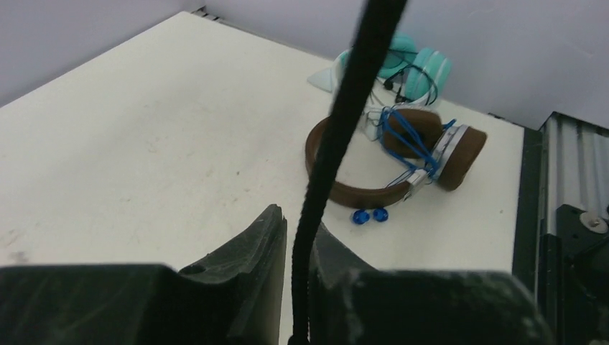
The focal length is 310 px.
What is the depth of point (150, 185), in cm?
38.2
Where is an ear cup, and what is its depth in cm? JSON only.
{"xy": [400, 57], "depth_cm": 53.1}
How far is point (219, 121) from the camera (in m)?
0.460
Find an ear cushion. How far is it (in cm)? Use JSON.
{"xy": [470, 145], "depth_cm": 36.5}
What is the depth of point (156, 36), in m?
0.595
